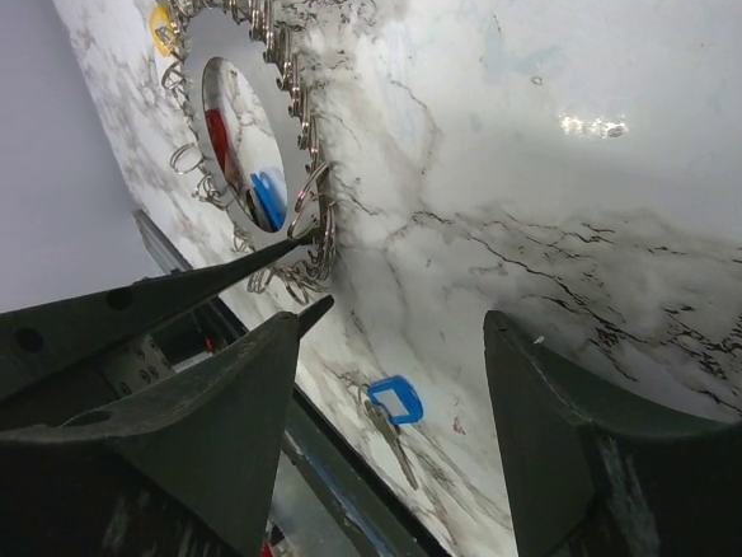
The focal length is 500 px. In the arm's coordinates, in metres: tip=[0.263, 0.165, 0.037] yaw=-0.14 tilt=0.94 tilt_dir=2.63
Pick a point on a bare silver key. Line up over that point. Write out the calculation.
Bare silver key: at (376, 413)
Going straight down, the gripper lands at: (452, 287)
Gap right in the picture ~ -0.052 m
Gap up in the picture ~ -0.111 m
Picture right, in the arm's axes = (cos(yaw), sin(yaw)) = (cos(-0.14), sin(-0.14)) = (0.990, -0.140)
Picture up, in the arm's axes = (-sin(yaw), cos(yaw)) = (0.140, 0.990)
Move = gap right * picture right + gap up * picture up = -0.052 * (0.990, -0.140) + (-0.111) * (0.140, 0.990) = (-0.067, -0.103) m
New position = tip + move = (0.263, 0.165) + (-0.067, -0.103) = (0.196, 0.062) m
Distance to move = sqrt((-0.067)**2 + (-0.103)**2) = 0.123 m
Lined up already (within 0.02 m)? 0.123 >= 0.02, so no
